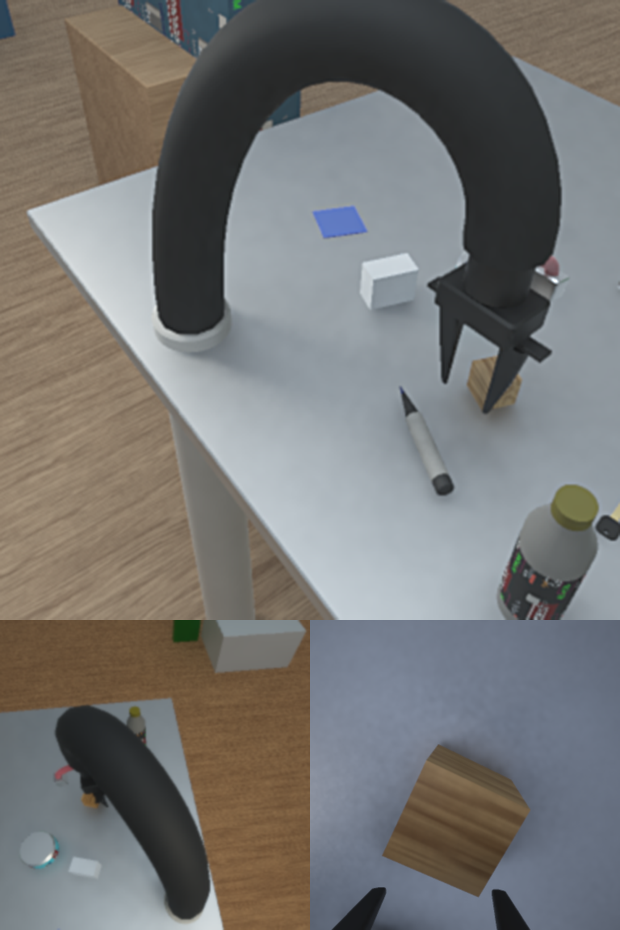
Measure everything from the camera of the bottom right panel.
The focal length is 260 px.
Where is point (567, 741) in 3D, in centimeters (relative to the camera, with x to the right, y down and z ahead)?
(4.6, -1.5, 12.0)

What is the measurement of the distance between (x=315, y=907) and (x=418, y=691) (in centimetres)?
12.7

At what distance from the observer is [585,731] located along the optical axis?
0.119 m

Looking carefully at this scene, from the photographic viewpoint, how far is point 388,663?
112 mm

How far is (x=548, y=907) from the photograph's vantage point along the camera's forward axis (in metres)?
0.142

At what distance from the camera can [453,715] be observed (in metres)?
0.117

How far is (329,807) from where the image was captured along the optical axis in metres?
0.128

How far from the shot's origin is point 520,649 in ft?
0.363

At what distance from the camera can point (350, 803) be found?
128 mm

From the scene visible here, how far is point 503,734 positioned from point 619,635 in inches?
2.43

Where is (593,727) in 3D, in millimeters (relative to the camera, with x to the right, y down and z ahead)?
(58, -22, 118)

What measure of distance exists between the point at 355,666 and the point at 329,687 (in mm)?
15

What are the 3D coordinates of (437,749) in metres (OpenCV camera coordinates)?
(-0.011, -0.010, 0.108)

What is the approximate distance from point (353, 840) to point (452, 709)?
8.2 centimetres

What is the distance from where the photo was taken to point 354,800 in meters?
0.127

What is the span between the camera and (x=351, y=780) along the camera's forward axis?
0.125 metres
